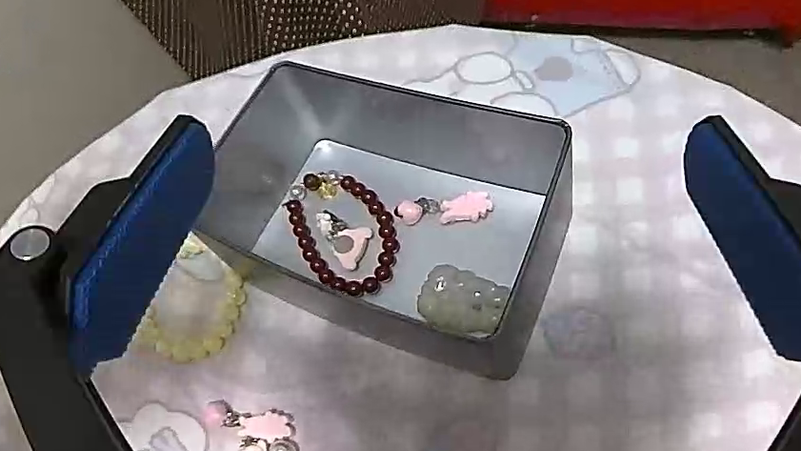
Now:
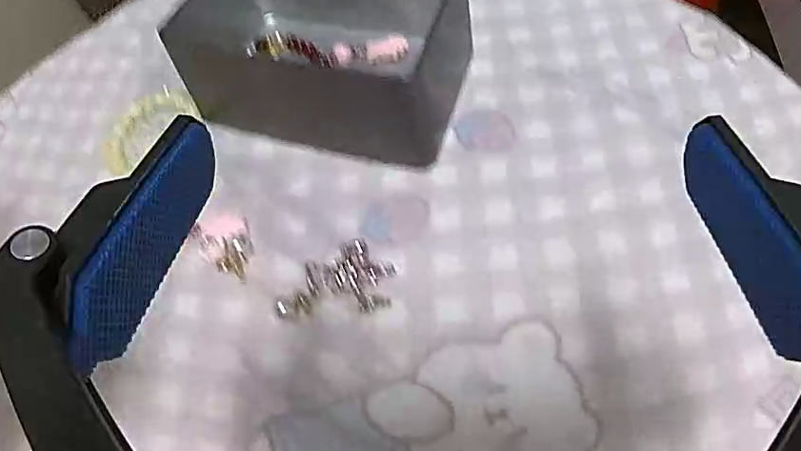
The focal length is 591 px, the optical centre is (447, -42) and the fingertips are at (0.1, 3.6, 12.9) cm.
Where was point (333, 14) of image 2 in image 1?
[402, 141]
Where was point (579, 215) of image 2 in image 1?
[676, 447]
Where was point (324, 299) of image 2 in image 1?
out of view
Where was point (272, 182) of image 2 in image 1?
[323, 375]
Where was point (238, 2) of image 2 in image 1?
[287, 127]
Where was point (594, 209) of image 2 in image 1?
[694, 439]
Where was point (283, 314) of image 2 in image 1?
out of view
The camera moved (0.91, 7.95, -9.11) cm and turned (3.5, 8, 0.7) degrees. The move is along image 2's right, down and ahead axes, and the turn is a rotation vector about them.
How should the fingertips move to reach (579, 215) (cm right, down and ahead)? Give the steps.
In image 1: (676, 447)
Lens distortion: too large to triangulate
Depth by eye: about 24.5 cm
Right of the camera: about 6.0 cm
Down from the camera: about 11.7 cm
Offset = (right, down, depth) - fingertips = (6.0, 11.7, 24.5) - (0.1, 3.6, 12.9) = (5.9, 8.1, 11.6) cm
Between the fingers? no
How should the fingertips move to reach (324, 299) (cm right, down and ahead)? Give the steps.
In image 1: out of view, so can't triangulate
Depth by eye: about 22.1 cm
Right of the camera: about -5.4 cm
Down from the camera: about 14.8 cm
Offset = (right, down, depth) - fingertips = (-5.4, 14.8, 22.1) - (0.1, 3.6, 12.9) = (-5.5, 11.2, 9.2) cm
Between the fingers? no
